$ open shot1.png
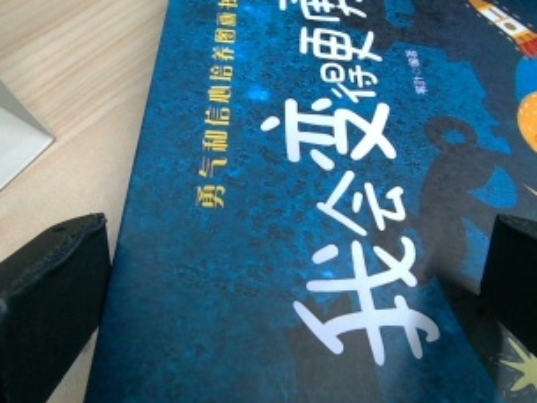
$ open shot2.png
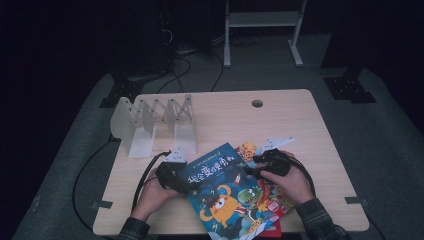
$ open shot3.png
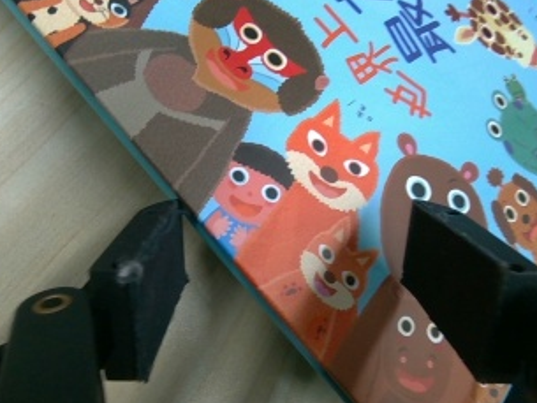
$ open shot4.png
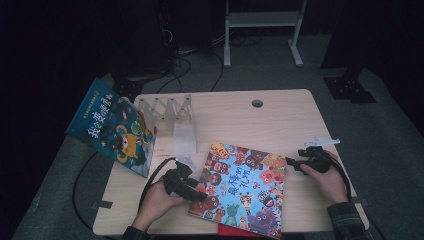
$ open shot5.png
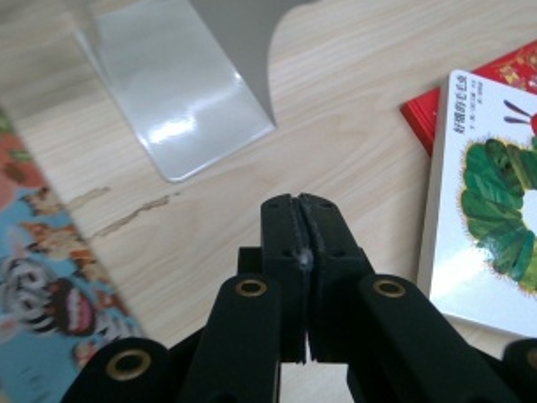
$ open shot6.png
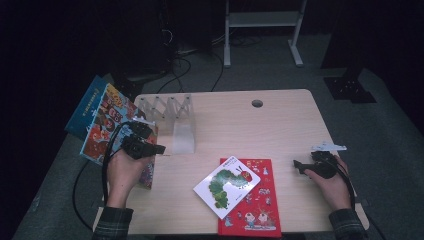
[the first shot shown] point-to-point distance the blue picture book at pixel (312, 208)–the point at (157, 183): 3.8 centimeters
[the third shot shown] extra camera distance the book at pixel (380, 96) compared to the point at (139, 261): 7.5 centimeters
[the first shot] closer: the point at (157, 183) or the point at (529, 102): the point at (157, 183)
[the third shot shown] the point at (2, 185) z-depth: 11.1 centimeters
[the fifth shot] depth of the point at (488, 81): 28.6 centimeters
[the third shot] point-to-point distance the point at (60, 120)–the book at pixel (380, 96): 11.1 centimeters
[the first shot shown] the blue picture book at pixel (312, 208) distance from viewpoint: 9.4 centimeters
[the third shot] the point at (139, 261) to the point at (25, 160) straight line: 7.4 centimeters
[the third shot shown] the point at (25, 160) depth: 11.5 centimeters
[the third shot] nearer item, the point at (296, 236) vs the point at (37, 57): the point at (296, 236)
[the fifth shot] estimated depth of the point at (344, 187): 26.6 centimeters
